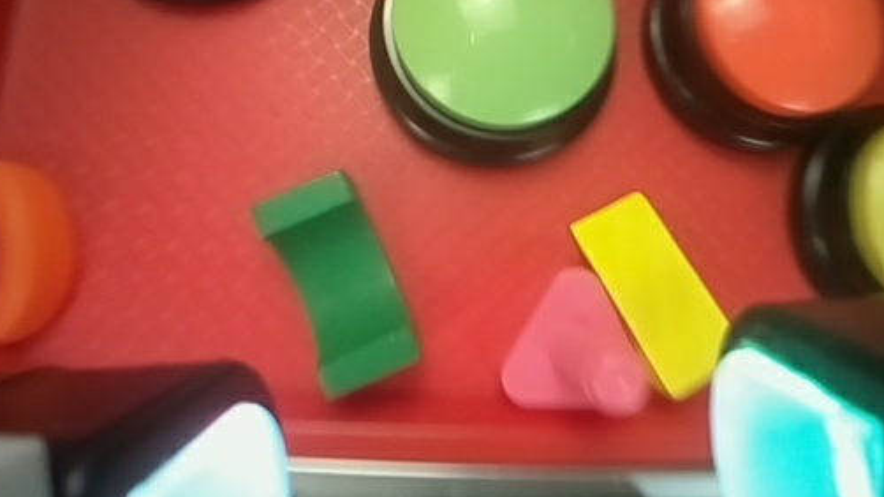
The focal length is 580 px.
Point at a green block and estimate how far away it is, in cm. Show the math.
Position in the image: (316, 224)
Endpoints: (300, 187), (377, 379)
Apparent size = sqrt((377 - 300)**2 + (379 - 187)**2) = 207 px
True size ~ 5.9 cm
Distance from the camera = focal length * true size / apparent size = 580 * 5.9 / 207 = 16.5 cm
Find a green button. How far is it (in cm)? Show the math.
Position in the image: (504, 11)
Endpoints: (390, 21), (613, 21)
Apparent size = 613 - 390 = 223 px
True size ~ 6.9 cm
Distance from the camera = focal length * true size / apparent size = 580 * 6.9 / 223 = 17.9 cm
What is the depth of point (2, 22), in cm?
18.4
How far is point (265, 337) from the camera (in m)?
0.184
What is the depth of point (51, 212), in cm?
17.1
